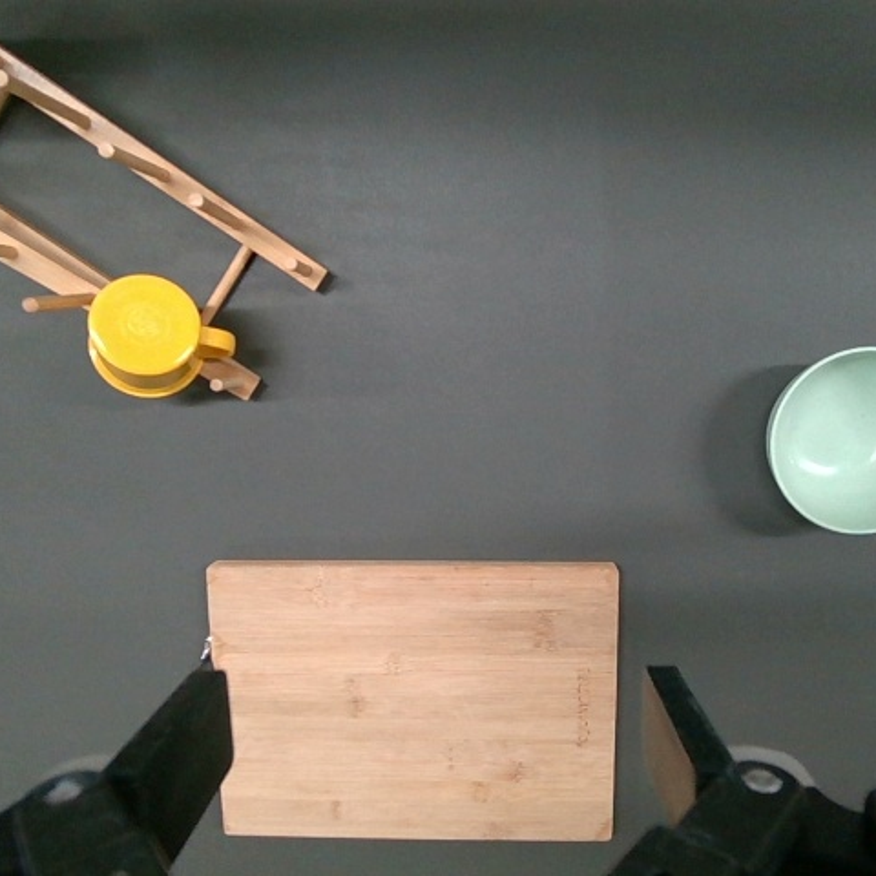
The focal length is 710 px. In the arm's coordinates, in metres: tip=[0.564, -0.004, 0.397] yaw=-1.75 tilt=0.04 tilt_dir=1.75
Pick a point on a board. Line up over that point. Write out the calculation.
Board: at (415, 694)
Where the gripper would land: (491, 471)
Gap right in the picture ~ -0.065 m
Gap up in the picture ~ -0.184 m
Picture right, in the arm's axes = (cos(yaw), sin(yaw)) = (cos(-1.75), sin(-1.75)) = (-0.178, -0.984)
Picture up, in the arm's axes = (-sin(yaw), cos(yaw)) = (0.984, -0.178)
Move = gap right * picture right + gap up * picture up = -0.065 * (-0.178, -0.984) + (-0.184) * (0.984, -0.178) = (-0.169, 0.097) m
Goal = tip + move = (0.564, -0.004) + (-0.169, 0.097) = (0.395, 0.093) m
Distance to move = sqrt((-0.169)**2 + 0.097**2) = 0.195 m
Lined up to begin with (within 0.02 m)? 0.195 >= 0.02, so no
